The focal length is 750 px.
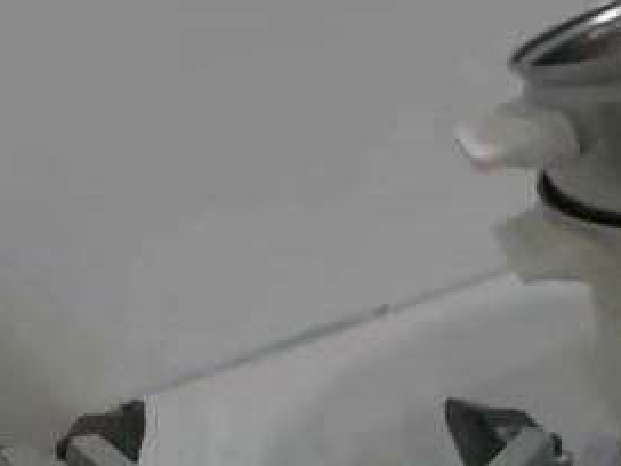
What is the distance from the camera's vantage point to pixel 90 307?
0.701 m

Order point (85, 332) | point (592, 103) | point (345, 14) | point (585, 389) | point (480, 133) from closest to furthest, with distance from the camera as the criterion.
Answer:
point (592, 103), point (480, 133), point (585, 389), point (345, 14), point (85, 332)

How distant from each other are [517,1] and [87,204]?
417mm

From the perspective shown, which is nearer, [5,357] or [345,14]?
[345,14]

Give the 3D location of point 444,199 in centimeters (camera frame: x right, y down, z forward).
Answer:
(12.0, -3.0, 69.4)

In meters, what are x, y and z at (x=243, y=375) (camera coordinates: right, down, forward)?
(-0.063, 0.131, 0.688)

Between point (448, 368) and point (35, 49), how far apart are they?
43.7 cm

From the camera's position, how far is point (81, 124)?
0.658m

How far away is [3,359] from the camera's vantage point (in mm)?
709

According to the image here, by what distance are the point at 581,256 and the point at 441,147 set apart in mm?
334

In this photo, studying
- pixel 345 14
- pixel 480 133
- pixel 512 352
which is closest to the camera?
pixel 480 133

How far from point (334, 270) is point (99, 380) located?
25.4 centimetres

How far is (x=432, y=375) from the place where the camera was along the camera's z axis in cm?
57.6

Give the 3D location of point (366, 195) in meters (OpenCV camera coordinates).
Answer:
(0.049, -0.034, 0.690)

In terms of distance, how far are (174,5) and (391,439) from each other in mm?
396

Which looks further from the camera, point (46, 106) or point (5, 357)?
point (5, 357)

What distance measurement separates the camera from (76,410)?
28.69 inches

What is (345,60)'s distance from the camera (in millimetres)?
657

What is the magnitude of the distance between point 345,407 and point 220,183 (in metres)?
0.233

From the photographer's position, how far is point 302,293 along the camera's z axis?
71.0 cm

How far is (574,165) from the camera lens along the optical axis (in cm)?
35.6

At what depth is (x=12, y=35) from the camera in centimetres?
63.5
